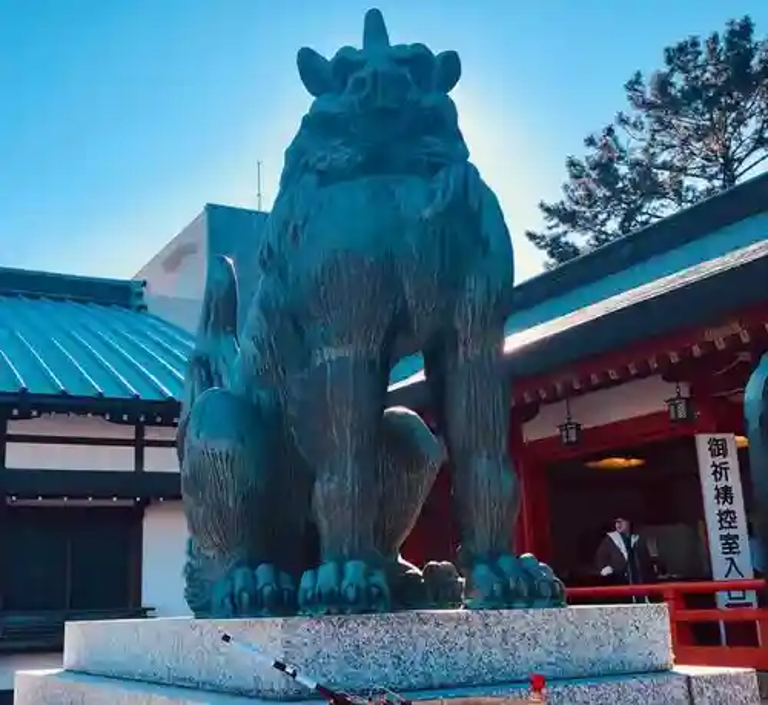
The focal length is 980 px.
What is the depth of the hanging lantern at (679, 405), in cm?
766.4
